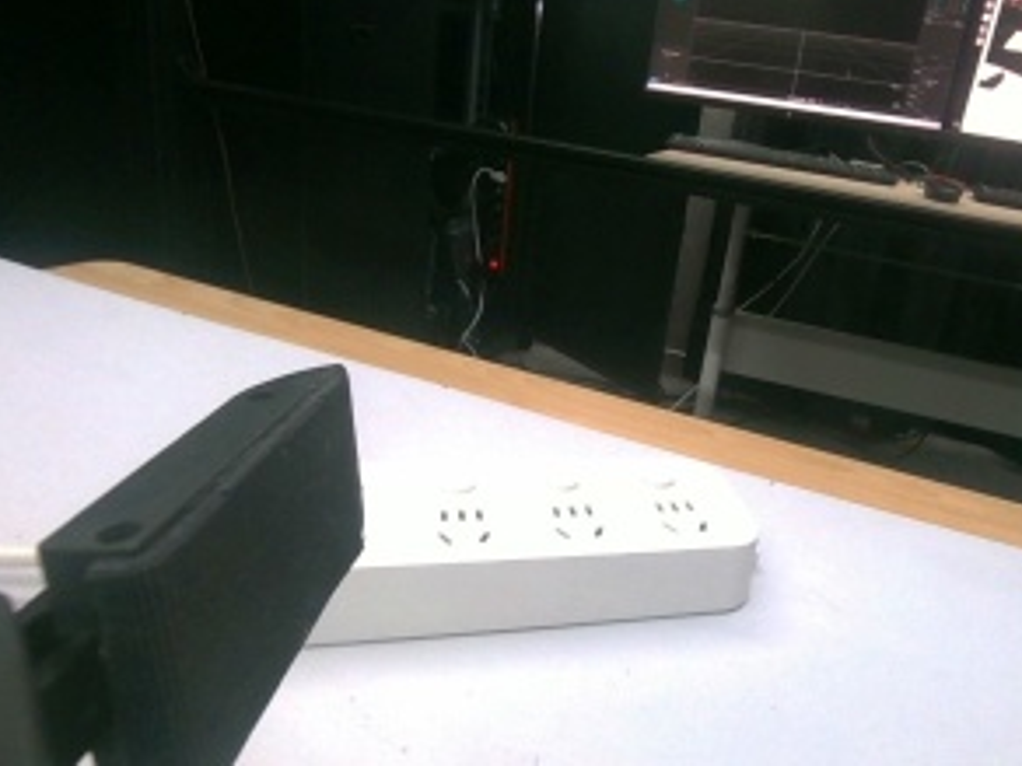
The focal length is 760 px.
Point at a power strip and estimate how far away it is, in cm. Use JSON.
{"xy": [498, 550], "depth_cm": 26.6}
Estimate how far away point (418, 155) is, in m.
1.62
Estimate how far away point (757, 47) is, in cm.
164.0
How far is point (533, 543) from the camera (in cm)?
27.3
